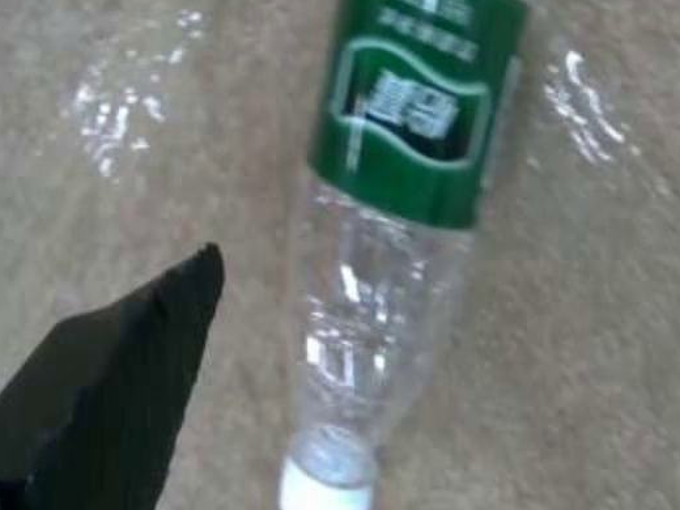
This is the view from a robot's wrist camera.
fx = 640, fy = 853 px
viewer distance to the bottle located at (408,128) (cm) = 18.5
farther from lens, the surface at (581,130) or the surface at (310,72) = surface at (310,72)
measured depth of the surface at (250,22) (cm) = 27.6
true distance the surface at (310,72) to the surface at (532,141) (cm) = 9.3
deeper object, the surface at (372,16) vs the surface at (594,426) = surface at (594,426)
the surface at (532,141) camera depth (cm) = 22.5
